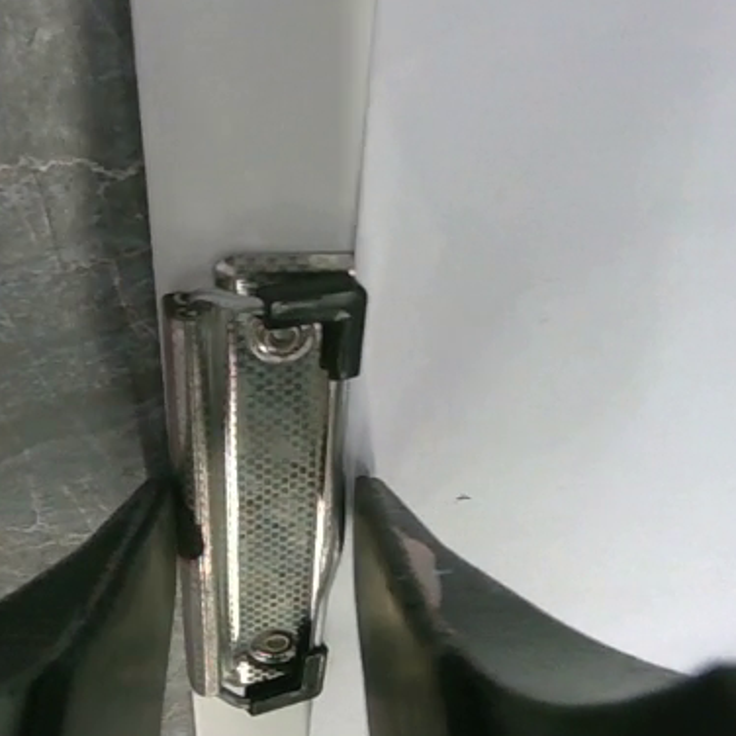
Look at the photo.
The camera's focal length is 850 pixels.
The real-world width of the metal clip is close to 0.027 metres.
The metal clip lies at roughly 0.126 metres from the camera.
